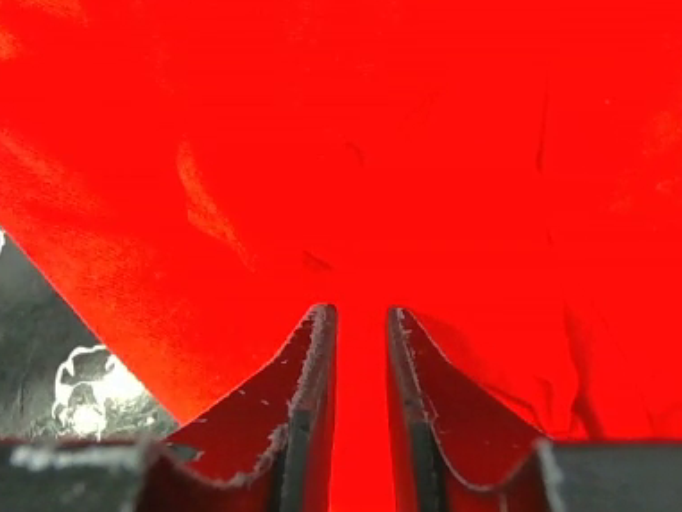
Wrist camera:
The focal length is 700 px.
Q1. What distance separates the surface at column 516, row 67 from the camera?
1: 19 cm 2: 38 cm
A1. 1: 19 cm

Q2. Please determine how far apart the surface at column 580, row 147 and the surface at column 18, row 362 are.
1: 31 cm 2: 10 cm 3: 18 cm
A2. 3: 18 cm

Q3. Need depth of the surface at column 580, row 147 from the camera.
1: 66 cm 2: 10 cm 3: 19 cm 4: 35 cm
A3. 3: 19 cm

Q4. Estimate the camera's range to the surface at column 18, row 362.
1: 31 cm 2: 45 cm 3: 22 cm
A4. 3: 22 cm

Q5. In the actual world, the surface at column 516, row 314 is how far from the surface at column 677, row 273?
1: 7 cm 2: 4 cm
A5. 2: 4 cm

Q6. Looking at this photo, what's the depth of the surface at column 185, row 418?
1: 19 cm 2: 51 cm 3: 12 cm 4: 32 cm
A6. 1: 19 cm

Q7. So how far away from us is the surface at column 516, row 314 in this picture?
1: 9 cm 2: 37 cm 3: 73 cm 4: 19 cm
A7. 4: 19 cm

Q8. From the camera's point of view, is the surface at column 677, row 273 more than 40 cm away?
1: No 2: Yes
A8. 1: No

